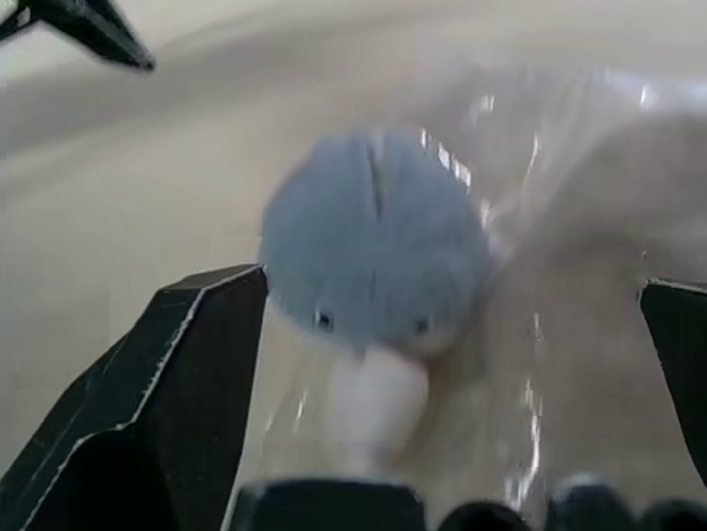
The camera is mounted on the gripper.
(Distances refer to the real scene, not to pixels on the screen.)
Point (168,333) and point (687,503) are 54 mm apart.
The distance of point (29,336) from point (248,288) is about 183 mm.
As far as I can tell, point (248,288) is 95 mm from the camera.
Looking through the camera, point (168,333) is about 71 mm away.
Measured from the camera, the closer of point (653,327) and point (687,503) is point (687,503).
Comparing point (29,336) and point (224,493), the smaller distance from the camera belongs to point (224,493).
